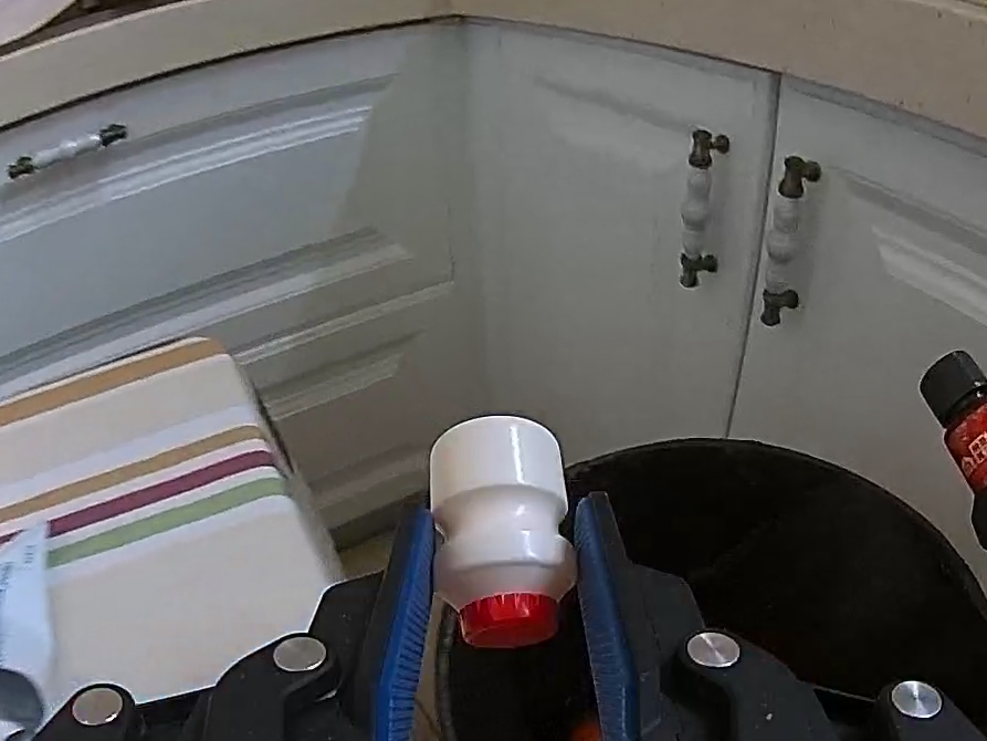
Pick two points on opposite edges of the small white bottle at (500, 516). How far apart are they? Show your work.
True size ≈ 4.3 cm
Edge pixels: (493, 416), (511, 647)
Size in pixels = √((511 − 493)² + (647 − 416)²) = 232 px
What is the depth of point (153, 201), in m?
0.583
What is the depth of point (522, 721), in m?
0.354
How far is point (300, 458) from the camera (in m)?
0.830
